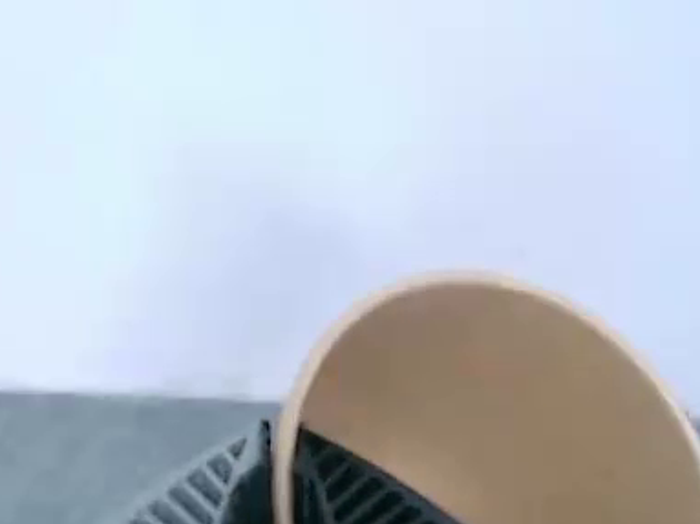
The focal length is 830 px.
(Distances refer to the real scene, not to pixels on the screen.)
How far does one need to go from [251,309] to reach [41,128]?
175 millimetres

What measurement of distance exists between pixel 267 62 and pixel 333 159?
0.072 m

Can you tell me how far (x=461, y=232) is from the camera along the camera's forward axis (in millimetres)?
550

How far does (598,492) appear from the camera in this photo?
179 millimetres

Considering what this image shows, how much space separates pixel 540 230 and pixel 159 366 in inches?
10.82

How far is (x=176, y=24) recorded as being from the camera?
1.439ft

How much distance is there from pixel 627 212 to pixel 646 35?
122 mm

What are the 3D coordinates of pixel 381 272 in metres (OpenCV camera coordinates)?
(0.021, 0.007, 0.556)

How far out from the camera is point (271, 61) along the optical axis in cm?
45.7

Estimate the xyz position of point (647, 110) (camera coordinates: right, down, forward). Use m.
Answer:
(0.184, -0.094, 0.526)

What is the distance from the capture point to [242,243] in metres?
0.520

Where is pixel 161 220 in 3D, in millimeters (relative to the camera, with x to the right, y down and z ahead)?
(-115, -26, 505)

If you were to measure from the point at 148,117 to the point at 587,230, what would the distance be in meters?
0.299

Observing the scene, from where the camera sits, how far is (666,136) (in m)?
0.537

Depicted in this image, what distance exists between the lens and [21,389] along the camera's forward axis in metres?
0.527

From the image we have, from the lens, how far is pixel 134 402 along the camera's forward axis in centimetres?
51.6

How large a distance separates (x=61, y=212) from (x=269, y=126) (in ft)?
0.457

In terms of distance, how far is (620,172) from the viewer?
548mm
